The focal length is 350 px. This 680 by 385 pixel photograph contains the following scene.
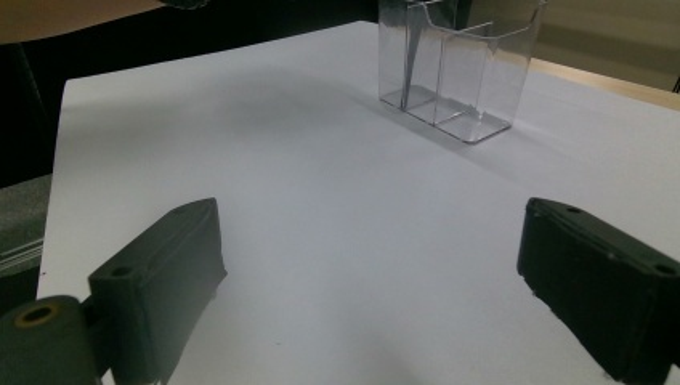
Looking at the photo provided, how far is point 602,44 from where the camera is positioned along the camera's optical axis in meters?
1.226

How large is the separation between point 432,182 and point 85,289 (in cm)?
22.6

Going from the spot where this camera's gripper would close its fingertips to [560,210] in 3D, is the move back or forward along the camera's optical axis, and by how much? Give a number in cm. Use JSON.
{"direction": "back", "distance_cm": 3.0}

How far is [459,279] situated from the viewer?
0.603 feet

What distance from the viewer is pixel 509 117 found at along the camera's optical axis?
11.72 inches

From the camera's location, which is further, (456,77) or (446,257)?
(456,77)

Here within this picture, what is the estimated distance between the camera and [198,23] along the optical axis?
84.8cm

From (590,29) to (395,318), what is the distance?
1524 millimetres

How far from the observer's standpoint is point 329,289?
0.605ft

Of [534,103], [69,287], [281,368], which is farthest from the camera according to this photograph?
[534,103]

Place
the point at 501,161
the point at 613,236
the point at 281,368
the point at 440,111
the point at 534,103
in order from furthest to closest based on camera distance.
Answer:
the point at 534,103, the point at 440,111, the point at 501,161, the point at 281,368, the point at 613,236

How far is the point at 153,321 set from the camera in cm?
6.2

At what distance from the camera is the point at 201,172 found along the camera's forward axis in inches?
11.03

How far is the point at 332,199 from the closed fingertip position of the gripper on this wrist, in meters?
0.132

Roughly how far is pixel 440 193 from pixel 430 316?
98 mm

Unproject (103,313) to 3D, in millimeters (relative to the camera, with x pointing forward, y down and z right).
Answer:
(60, 21, -41)

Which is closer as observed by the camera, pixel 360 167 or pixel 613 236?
pixel 613 236

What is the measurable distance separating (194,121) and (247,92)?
79 mm

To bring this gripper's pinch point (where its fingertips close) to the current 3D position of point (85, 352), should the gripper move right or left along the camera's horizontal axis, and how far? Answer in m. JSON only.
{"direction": "left", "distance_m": 0.048}

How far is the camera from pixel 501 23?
28.1 centimetres

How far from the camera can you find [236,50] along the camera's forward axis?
1.799 feet

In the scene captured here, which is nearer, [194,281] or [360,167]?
[194,281]

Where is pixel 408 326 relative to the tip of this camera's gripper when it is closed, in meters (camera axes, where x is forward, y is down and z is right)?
(0.053, 0.057, 0.024)

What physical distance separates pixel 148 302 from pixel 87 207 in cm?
24.4

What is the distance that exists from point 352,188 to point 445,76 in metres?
0.121

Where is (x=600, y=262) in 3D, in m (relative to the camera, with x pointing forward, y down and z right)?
(0.068, 0.014, 0.051)

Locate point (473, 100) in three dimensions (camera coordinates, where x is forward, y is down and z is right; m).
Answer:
(0.265, -0.070, 0.102)
